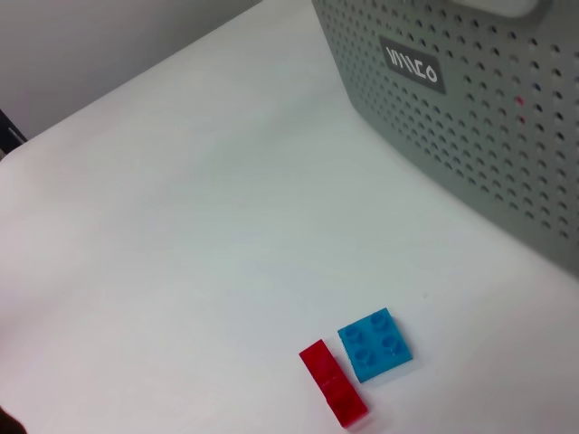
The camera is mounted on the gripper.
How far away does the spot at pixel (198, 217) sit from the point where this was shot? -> It's roughly 449 mm from the lens.
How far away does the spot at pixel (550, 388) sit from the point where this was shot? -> It's roughly 261 mm from the lens.
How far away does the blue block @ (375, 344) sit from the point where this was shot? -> It's roughly 300 mm from the lens.
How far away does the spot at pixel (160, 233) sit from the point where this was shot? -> It's roughly 453 mm from the lens.
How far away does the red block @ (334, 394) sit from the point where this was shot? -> It's roughly 289 mm from the lens.
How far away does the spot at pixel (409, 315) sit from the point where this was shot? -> It's roughly 315 mm from the lens.
